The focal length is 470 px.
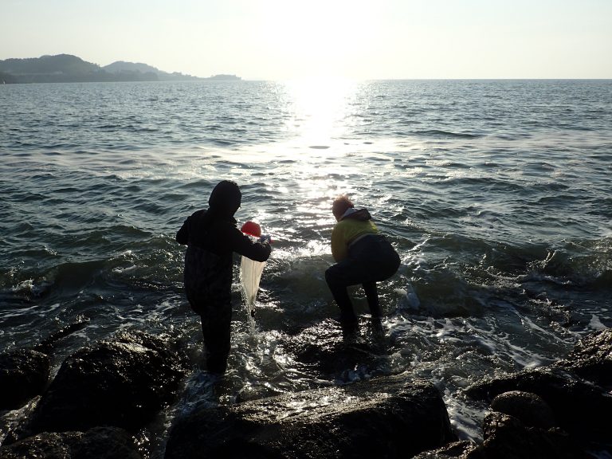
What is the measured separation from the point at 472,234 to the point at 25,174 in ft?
54.2

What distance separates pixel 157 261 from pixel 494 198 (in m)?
10.7

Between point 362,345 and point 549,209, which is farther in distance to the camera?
point 549,209

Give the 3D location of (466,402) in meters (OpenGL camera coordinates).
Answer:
(1.87, -2.01, -5.45)

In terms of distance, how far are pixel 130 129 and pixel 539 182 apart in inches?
1050

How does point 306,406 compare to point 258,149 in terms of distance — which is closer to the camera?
point 306,406

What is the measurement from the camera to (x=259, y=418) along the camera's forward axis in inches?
164

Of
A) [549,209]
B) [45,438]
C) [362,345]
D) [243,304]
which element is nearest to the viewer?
[45,438]

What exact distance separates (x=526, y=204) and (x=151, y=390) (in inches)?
495

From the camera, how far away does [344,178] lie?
60.7 feet

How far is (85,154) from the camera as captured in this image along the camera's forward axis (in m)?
22.8

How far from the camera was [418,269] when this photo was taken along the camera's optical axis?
979 centimetres

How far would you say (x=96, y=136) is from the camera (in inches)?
1147

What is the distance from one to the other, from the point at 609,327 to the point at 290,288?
17.7ft

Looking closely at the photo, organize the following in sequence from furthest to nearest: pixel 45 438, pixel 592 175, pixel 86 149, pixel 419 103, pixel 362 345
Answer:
1. pixel 419 103
2. pixel 86 149
3. pixel 592 175
4. pixel 362 345
5. pixel 45 438

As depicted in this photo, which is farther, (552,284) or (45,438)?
(552,284)

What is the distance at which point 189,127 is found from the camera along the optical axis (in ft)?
115

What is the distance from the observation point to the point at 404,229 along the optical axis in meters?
12.4

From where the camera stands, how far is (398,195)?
1571 centimetres

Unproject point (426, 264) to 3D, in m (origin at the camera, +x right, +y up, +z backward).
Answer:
(2.59, -0.75, -10.07)

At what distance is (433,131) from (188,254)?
28.4 meters

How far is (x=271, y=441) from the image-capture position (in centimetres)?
386

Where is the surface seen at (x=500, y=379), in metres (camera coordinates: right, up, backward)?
(2.28, -1.77, -5.51)
